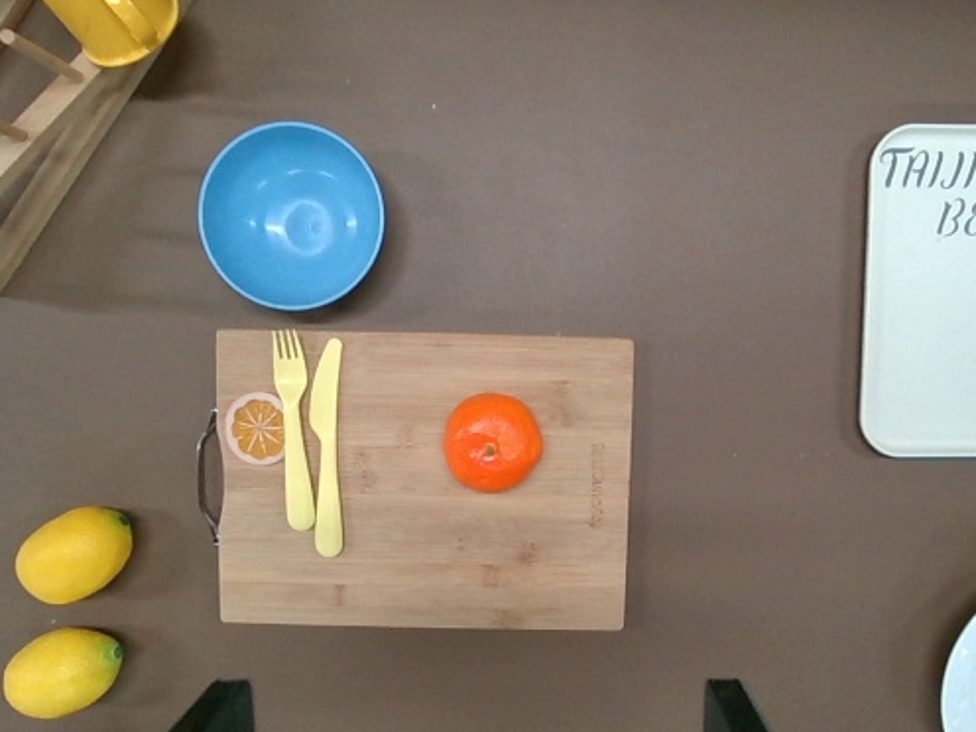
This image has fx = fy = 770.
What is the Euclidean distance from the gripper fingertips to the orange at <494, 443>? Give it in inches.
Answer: The fingertips are 15.3 inches from the orange at <494, 443>.
